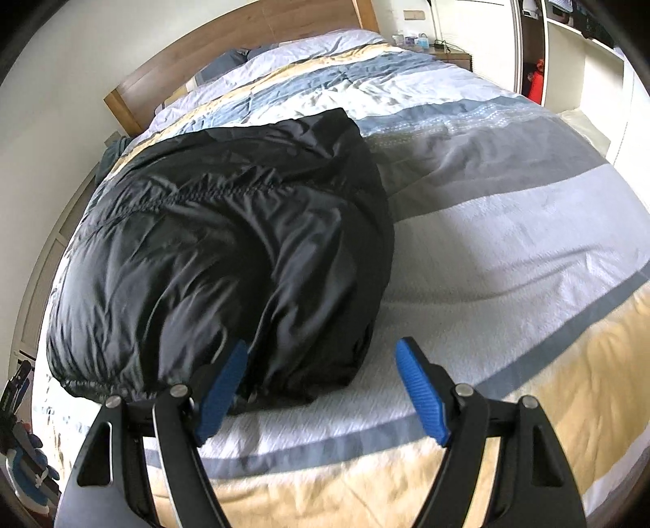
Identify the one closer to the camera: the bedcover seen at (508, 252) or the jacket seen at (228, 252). the jacket
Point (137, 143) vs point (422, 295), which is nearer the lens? point (422, 295)
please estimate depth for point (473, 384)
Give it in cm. around 16 cm
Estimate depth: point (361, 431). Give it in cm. around 17 cm
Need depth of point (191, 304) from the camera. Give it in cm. around 13 cm
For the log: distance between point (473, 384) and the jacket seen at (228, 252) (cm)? around 21 cm
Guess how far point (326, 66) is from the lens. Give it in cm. around 74 cm
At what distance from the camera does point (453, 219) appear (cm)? around 23 cm
